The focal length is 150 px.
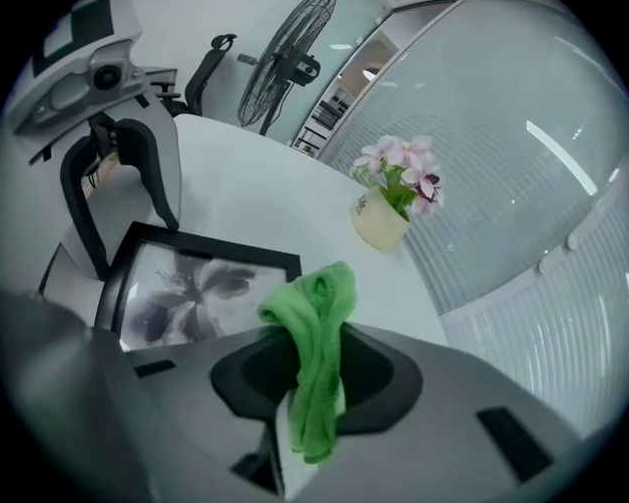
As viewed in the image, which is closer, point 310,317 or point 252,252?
point 310,317

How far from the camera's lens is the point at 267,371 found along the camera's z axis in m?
0.063

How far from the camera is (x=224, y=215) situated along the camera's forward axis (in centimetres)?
14.1

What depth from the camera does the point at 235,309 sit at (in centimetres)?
9.9

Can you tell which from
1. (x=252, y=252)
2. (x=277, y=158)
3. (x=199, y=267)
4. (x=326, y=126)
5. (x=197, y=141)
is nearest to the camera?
(x=199, y=267)

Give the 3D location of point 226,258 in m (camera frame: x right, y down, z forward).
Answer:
(-0.070, 0.005, 0.112)

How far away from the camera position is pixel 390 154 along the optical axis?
0.555 ft

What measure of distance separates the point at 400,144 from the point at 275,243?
21.8 cm

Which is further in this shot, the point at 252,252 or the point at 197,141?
the point at 197,141

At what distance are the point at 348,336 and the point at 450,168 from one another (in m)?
0.524

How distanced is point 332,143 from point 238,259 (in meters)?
1.046

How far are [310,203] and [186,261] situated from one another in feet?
0.624

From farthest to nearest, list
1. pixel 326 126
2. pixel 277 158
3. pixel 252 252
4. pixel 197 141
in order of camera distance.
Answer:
1. pixel 326 126
2. pixel 277 158
3. pixel 197 141
4. pixel 252 252

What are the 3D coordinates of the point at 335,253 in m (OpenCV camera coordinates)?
(0.028, 0.002, 0.203)

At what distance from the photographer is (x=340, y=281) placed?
10.4cm

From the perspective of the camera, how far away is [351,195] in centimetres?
36.2

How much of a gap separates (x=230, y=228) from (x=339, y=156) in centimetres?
86.4

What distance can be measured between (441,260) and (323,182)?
1.204 feet

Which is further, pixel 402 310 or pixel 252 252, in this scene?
pixel 402 310

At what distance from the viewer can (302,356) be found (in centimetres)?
8.2

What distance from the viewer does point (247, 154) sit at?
22.5 cm

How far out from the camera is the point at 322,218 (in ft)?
0.762

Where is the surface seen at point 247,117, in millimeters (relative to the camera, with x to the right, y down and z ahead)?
(-370, -726, 622)
